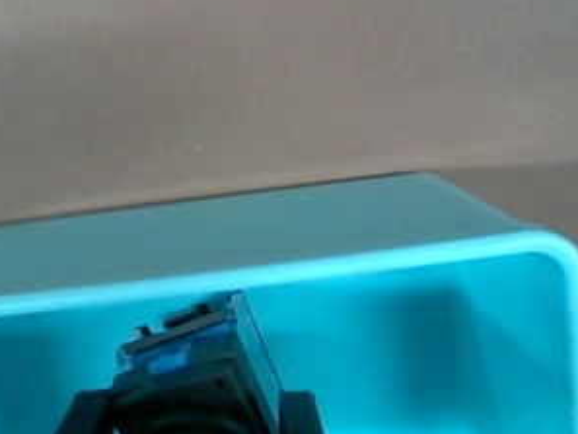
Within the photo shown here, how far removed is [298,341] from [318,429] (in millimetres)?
53

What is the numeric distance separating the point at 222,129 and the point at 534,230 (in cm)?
8.4

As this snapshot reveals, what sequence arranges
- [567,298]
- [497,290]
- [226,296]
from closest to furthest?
[567,298], [497,290], [226,296]

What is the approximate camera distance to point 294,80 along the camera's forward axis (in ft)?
0.59

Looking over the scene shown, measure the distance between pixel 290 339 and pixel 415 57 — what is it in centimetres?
7.8

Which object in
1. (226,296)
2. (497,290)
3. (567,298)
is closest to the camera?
(567,298)

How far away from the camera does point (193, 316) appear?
0.589ft

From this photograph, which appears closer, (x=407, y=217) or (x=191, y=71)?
(x=407, y=217)

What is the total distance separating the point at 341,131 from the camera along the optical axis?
0.606 ft

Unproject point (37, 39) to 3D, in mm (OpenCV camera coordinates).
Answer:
(-61, -43, 175)

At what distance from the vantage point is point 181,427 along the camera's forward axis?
0.14 metres

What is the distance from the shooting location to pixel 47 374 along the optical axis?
200 mm

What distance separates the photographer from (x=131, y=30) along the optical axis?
176mm

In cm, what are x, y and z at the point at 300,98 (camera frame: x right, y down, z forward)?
(0.3, -2.9, 18.2)

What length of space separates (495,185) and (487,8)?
0.142 feet

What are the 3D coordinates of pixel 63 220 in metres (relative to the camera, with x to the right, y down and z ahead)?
(-0.056, 0.001, 0.184)

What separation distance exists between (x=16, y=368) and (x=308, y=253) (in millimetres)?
111

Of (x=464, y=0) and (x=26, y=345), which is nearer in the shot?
(x=464, y=0)

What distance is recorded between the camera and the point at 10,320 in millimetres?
195

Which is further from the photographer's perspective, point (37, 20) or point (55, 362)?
point (55, 362)

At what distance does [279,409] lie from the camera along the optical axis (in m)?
0.17

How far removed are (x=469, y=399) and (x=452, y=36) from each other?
0.09m

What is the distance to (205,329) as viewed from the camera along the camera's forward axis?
172 mm
